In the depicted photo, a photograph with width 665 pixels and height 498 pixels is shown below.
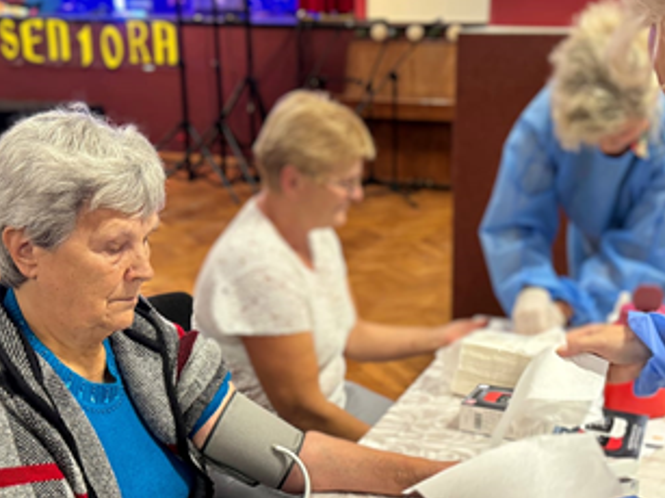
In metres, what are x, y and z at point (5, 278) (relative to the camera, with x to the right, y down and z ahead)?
(-0.42, 0.04, 1.26)

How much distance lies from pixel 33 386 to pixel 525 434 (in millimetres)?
725

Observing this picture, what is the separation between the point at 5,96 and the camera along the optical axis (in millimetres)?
9153

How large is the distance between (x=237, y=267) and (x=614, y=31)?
1.10 m

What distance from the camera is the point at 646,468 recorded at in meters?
1.40

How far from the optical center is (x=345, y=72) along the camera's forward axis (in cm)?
761

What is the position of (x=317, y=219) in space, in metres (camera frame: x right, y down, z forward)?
(-0.03, -0.06, 2.06)

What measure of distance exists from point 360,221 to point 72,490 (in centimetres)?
526

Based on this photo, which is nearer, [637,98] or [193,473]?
[193,473]

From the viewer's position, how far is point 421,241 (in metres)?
5.79

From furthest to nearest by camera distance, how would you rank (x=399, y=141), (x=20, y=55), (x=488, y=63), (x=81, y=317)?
(x=20, y=55)
(x=399, y=141)
(x=488, y=63)
(x=81, y=317)

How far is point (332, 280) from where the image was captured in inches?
86.8

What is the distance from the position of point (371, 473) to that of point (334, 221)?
832mm

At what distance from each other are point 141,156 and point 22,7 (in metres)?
8.70

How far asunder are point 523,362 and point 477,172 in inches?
78.4

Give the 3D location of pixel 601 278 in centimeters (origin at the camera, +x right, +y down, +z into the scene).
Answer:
(72, 8, 250)

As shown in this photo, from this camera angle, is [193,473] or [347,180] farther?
[347,180]

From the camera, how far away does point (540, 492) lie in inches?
40.0

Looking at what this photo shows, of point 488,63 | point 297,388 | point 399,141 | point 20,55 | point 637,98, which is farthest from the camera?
point 20,55

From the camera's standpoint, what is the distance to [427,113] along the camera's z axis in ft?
23.4

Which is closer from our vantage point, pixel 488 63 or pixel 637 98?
pixel 637 98

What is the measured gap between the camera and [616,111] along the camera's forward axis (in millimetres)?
2321

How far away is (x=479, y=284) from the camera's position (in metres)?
3.69
